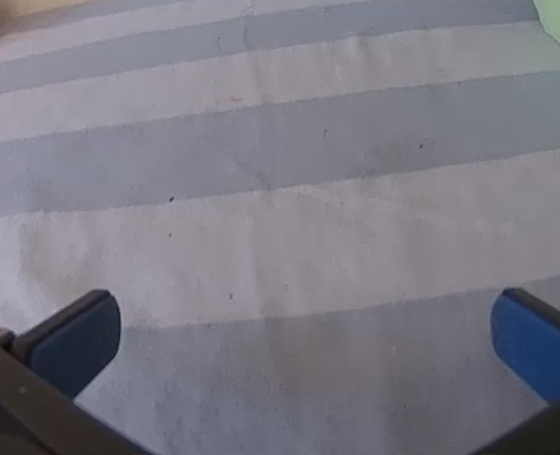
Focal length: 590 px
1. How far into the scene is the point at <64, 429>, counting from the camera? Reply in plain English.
71 mm or so.
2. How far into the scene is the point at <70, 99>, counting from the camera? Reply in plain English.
315 mm or so.
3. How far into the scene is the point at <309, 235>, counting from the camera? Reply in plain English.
206 mm or so.
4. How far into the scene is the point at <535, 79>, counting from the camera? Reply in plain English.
256 mm or so.
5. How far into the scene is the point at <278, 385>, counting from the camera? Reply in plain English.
163 mm or so.
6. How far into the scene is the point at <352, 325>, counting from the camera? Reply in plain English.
174 mm or so.
